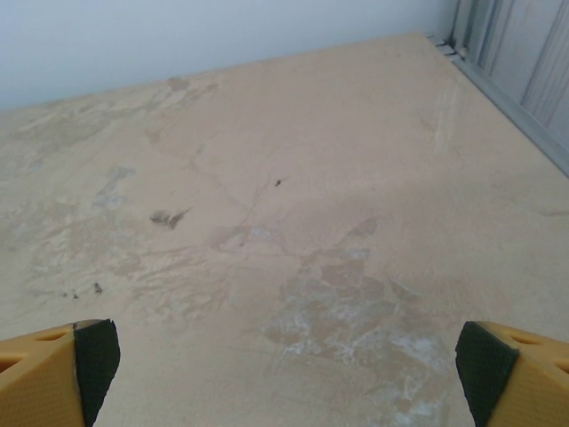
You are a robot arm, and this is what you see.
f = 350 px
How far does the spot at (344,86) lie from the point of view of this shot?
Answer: 15.7 inches
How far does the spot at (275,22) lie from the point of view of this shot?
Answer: 19.6 inches
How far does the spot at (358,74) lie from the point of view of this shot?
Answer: 16.3 inches
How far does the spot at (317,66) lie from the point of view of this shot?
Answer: 17.4 inches
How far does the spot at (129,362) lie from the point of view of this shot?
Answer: 8.5 inches
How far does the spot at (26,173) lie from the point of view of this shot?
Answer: 14.6 inches
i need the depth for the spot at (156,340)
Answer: 8.8 inches
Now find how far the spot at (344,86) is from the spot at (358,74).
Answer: 1.2 inches
